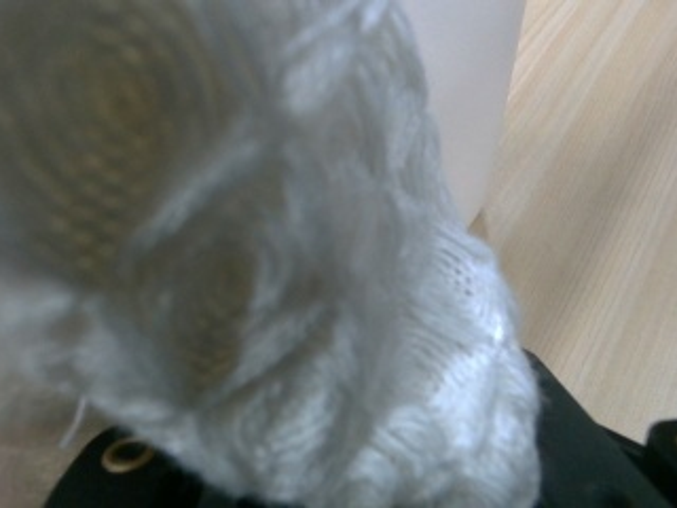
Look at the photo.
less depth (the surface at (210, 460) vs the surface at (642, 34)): The surface at (210, 460)
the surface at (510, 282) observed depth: 197 millimetres
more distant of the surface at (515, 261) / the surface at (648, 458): The surface at (515, 261)
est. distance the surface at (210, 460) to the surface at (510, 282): 164 millimetres
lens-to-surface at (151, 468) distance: 60 millimetres
